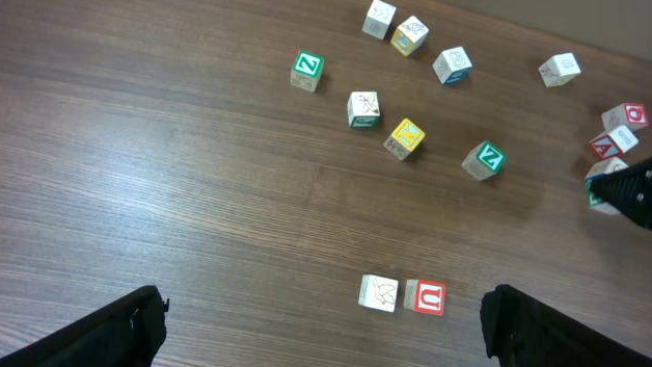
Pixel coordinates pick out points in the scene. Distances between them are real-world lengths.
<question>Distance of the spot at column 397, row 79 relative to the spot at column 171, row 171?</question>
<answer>29 centimetres</answer>
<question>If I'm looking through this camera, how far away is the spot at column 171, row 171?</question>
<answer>36 centimetres</answer>
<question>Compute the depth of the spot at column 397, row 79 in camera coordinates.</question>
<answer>43 centimetres</answer>
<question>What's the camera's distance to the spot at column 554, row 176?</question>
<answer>42 centimetres</answer>
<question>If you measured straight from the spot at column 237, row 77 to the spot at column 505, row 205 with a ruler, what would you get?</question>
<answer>35 centimetres</answer>
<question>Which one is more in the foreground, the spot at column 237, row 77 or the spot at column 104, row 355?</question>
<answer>the spot at column 104, row 355</answer>
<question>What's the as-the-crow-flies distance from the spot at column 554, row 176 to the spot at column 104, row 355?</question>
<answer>48 centimetres</answer>
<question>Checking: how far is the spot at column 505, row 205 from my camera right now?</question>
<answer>40 centimetres</answer>
